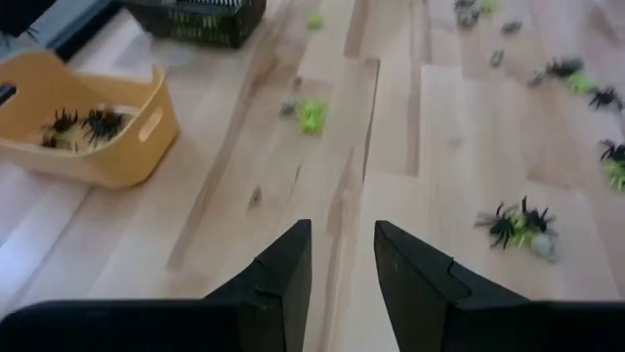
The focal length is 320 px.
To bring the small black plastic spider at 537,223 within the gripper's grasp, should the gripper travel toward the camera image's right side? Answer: yes
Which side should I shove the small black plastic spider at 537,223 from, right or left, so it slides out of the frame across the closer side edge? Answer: left
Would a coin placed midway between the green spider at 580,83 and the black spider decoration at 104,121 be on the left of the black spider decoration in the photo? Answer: no
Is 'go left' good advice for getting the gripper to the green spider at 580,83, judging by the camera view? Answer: no
